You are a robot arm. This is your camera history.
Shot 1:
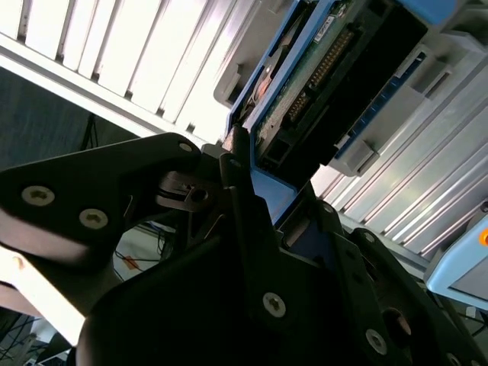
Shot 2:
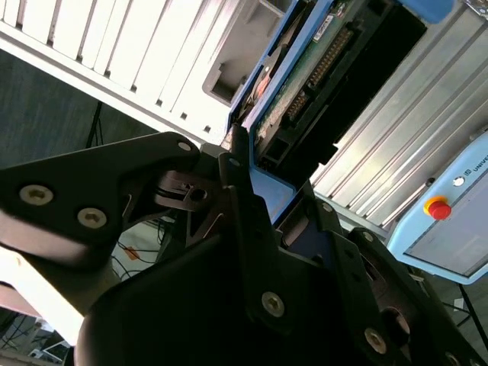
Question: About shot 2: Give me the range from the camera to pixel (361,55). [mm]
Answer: Around 113 mm

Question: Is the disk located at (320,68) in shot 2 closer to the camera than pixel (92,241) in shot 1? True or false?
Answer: False

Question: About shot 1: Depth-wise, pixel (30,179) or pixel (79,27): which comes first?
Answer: Pixel (30,179)

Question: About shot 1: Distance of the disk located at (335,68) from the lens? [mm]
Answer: Around 117 mm

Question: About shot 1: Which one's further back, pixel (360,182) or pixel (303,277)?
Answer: Pixel (360,182)

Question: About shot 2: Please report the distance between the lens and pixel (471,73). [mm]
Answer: Around 408 mm

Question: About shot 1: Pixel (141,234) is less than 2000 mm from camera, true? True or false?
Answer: True

